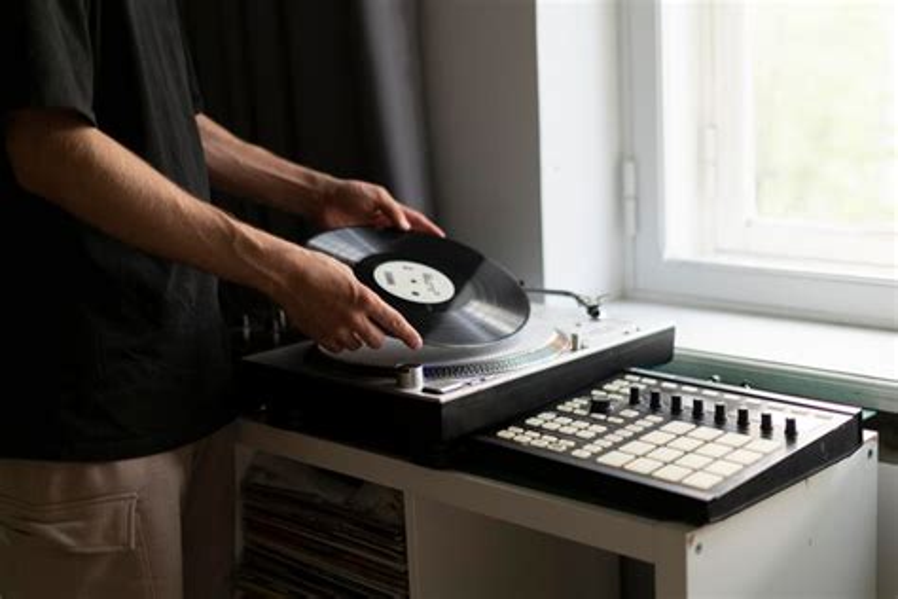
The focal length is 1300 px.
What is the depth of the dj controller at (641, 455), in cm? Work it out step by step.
Edge pixels: (469, 450), (862, 423)
Actual size ≈ 39.9 cm
Apparent size = sqrt((862 - 469)^2 + (450 - 423)^2) = 394 px
Depth = focal length * actual size / apparent size = 1300 * 39.9 / 394 = 131.6 cm
